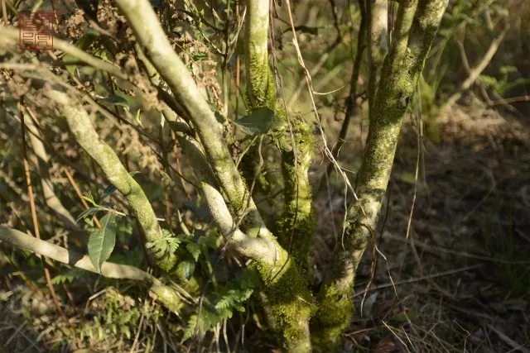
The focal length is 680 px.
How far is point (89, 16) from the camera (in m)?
0.79
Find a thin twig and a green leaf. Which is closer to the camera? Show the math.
Thin twig: at (36, 218), depth: about 100.7 cm
Green leaf: at (103, 241), depth: about 90.6 cm
Comparison: 90.6 < 100.7
Closer: green leaf
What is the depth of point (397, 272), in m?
1.29
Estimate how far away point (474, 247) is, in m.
1.30
